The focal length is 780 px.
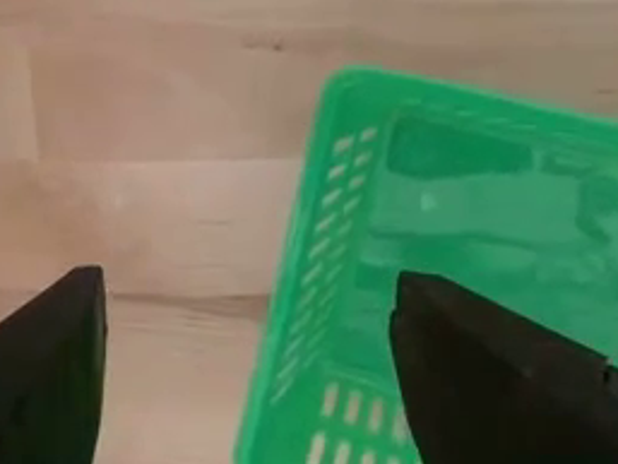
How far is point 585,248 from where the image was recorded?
0.241 metres

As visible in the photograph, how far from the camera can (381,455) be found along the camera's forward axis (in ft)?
0.761

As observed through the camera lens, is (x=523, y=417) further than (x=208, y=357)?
No

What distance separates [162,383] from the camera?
0.275 metres

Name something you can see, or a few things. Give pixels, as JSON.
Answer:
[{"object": "loose green basket", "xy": [575, 323]}]

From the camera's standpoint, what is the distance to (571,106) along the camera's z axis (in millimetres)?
233

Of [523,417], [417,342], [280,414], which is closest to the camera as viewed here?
[523,417]

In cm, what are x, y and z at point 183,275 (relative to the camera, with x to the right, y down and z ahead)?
(-4.3, 1.5, 26.3)

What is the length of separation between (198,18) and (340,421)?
131mm

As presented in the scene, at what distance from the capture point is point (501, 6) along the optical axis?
0.752 ft

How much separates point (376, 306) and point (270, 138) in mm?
63

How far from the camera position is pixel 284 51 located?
239mm

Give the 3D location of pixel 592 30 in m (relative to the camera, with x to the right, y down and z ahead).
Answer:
(0.078, -0.057, 0.228)

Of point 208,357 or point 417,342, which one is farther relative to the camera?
point 208,357

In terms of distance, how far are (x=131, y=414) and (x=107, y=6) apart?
0.144 meters

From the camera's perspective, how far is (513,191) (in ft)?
0.784

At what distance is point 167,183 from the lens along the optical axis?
0.839 ft

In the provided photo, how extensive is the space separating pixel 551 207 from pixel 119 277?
140 millimetres
